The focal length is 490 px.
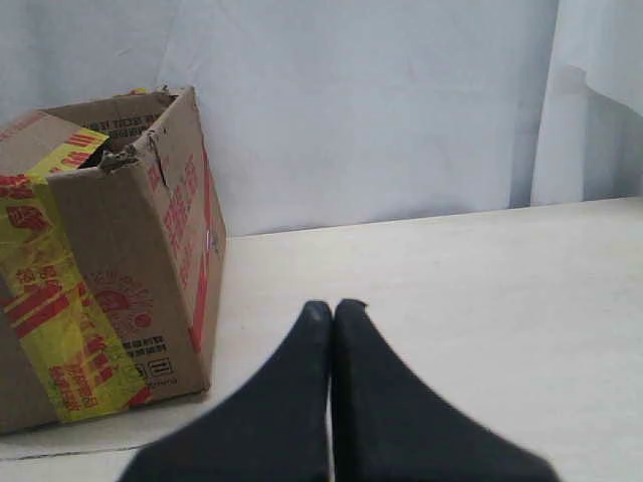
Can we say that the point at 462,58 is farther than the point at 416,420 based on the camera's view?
Yes

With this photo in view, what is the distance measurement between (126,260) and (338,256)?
302 millimetres

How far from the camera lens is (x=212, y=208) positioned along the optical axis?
22.32 inches

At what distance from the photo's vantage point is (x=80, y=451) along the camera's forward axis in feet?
1.184

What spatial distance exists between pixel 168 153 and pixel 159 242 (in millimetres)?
92

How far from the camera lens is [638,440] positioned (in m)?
0.315

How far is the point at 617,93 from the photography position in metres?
0.592

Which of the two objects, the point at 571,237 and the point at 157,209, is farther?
the point at 571,237

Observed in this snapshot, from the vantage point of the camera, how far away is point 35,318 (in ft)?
1.083

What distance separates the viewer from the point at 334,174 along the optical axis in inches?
26.03

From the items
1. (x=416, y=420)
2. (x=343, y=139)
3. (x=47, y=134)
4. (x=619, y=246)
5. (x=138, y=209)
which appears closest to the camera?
(x=416, y=420)

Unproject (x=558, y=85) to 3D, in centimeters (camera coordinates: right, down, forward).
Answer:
(29.4, -16.7, 61.8)

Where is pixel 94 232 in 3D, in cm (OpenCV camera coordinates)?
(-14.7, 0.7, 32.5)

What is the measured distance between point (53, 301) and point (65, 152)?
0.144m

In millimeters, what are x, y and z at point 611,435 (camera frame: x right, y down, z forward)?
(188, 138, 322)

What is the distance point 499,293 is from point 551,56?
31.6 centimetres

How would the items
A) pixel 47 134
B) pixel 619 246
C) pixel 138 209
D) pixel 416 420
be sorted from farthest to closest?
pixel 619 246
pixel 47 134
pixel 138 209
pixel 416 420

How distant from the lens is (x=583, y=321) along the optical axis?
0.432m

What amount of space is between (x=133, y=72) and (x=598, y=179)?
61.6 centimetres

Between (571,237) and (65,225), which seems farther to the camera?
(571,237)

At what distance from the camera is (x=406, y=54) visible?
0.606 m

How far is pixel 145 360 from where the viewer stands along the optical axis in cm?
37.6

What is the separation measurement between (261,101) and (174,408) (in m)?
0.376
